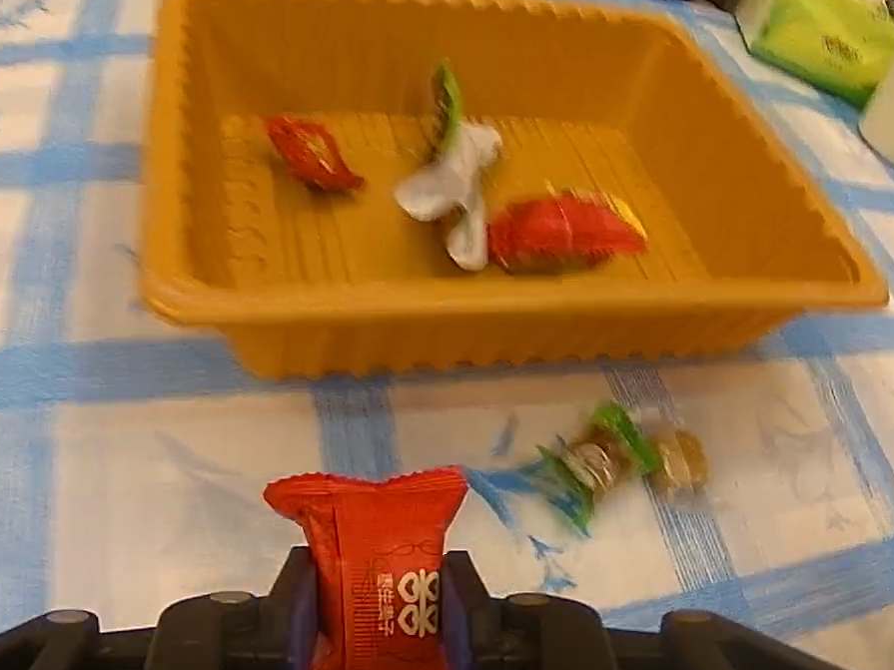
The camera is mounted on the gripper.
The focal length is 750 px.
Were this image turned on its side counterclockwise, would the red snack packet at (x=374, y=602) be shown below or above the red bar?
below
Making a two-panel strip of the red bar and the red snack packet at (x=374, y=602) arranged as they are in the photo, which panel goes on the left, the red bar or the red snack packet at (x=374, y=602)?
the red snack packet
